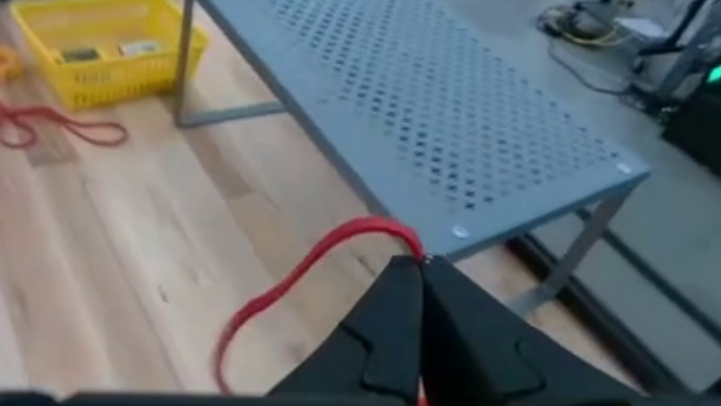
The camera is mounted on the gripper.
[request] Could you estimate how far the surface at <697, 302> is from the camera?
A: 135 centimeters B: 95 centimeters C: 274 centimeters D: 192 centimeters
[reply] D
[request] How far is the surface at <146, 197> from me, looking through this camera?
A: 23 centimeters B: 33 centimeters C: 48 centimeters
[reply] C
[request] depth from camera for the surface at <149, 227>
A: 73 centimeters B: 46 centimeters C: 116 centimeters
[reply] B
